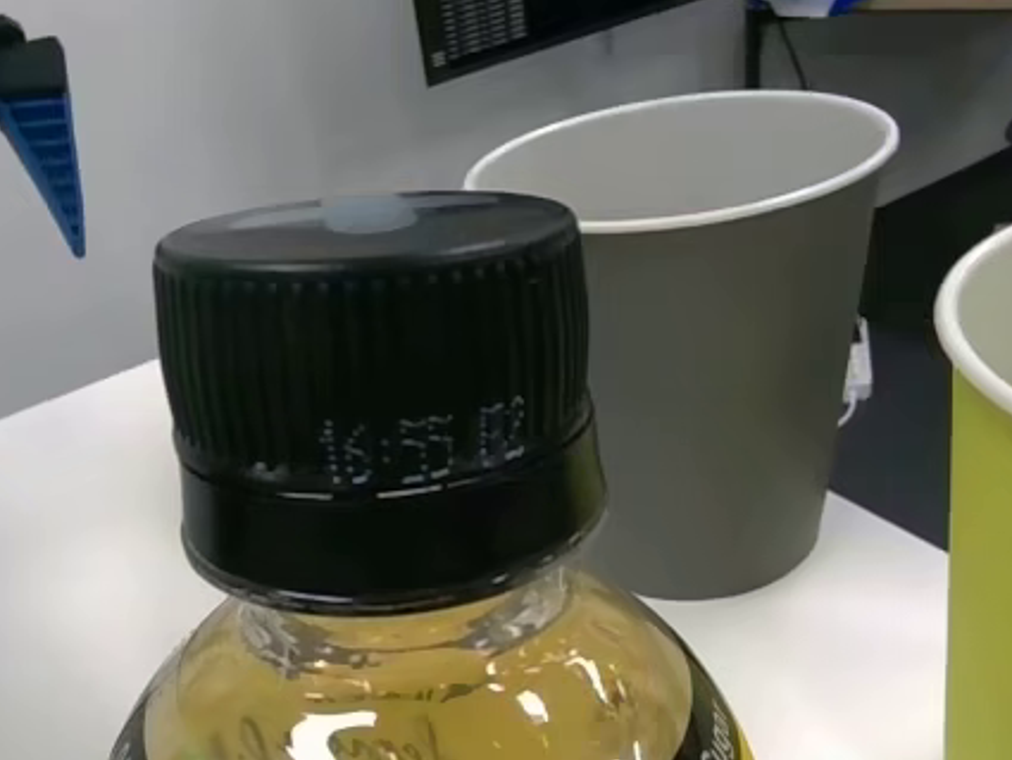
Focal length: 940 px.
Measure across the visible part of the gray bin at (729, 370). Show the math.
Real size: about 27.2 cm
Edge pixels: (662, 102), (813, 543)
Size in the image = sqrt((813 - 662)^2 + (543 - 102)^2) = 466 px
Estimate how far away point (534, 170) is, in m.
0.537
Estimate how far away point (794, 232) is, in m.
0.390
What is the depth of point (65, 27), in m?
1.540
